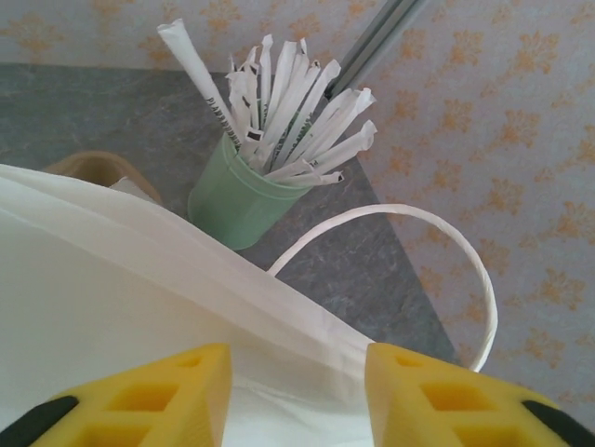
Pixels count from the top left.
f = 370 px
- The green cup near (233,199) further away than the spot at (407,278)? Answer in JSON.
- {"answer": false}
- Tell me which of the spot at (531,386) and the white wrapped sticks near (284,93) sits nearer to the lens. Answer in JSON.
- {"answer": "white wrapped sticks near (284,93)"}
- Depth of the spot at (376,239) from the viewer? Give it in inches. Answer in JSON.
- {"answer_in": 23.0}
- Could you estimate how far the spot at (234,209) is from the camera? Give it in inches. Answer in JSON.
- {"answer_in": 14.7}
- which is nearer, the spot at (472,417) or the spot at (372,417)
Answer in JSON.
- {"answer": "spot at (472,417)"}
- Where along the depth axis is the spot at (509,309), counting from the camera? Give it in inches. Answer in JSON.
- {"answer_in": 21.3}
